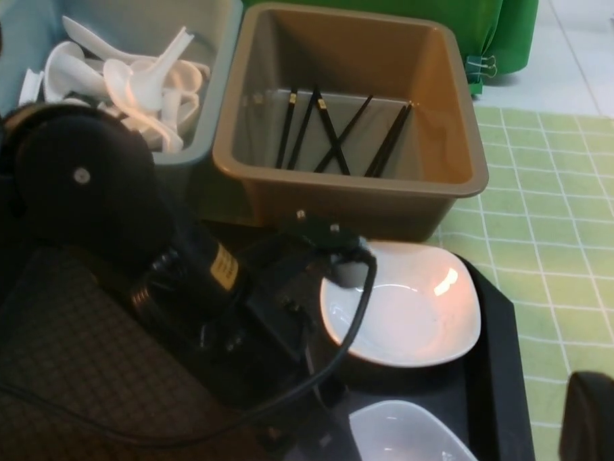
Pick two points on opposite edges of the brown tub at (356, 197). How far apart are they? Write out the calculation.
Actual size ≈ 23.2 cm
Edges: (221, 109), (479, 136)
Apparent size = sqrt((479 - 221)^2 + (136 - 109)^2) = 259 px
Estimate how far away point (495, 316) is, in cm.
48.4
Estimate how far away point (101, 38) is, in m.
0.686
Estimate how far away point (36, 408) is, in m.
0.420
